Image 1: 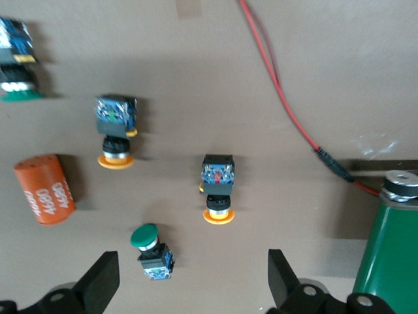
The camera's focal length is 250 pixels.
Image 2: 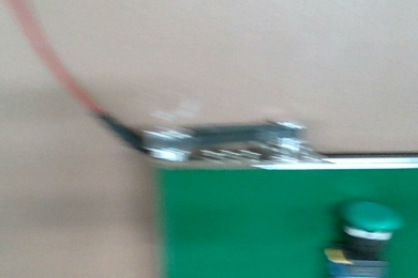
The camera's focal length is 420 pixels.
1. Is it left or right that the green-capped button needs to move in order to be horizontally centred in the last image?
left
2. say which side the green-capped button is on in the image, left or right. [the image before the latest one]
left
